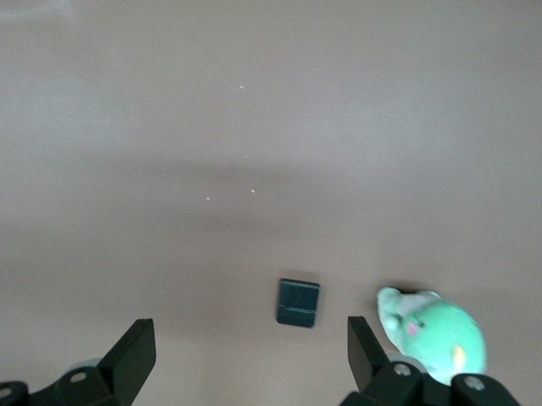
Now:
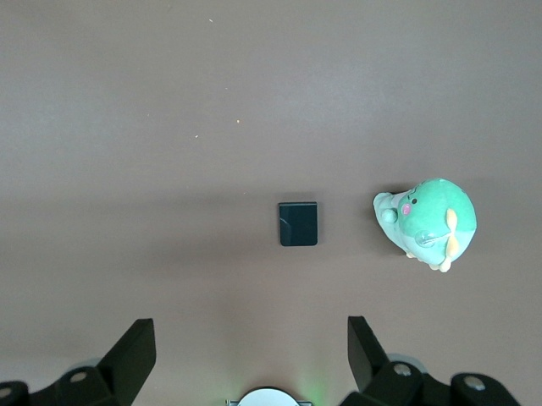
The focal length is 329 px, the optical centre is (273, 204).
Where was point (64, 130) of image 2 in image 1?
[76, 169]
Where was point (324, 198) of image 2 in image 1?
[328, 281]
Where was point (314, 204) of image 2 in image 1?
[316, 287]
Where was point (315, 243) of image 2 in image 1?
[311, 325]
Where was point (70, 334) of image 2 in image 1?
[48, 369]
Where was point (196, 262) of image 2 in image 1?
[186, 321]
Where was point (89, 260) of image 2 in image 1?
[79, 300]
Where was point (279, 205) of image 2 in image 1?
[281, 281]
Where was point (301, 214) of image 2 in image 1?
[301, 295]
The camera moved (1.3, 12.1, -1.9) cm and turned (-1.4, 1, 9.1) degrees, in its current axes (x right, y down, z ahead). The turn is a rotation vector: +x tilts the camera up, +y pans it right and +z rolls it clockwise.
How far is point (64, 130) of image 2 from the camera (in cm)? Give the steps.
Match in image 1: (76, 169)
Lens distortion: small
Corrected for the turn = (76, 169) rotated by (1.4, -1, -9.1) degrees = (64, 193)
Parallax in y = 193 − 130 = 63 px
Pixels from centre = 193 − 204 = -11 px
Depth = (focal length × move down − pixels from centre × move ahead) / parallax = (329 × 12.1 − (-11) × (-1.9)) / 63 = (3980.9 − 20.9) / 63 = 3960 / 63 = 62.9 cm
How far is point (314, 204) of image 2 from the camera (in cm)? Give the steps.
Match in image 1: (316, 287)
Lens distortion: small
Corrected for the turn = (316, 287) rotated by (1.4, -1, -9.1) degrees = (322, 271)
Parallax in y = 271 − 204 = 67 px
Pixels from centre = 271 − 204 = 67 px
Depth = (focal length × move down − pixels from centre × move ahead) / parallax = (329 × 12.1 − 67 × (-1.9)) / 67 = (3980.9 − (-127.3)) / 67 = 4108.2 / 67 = 61.3 cm
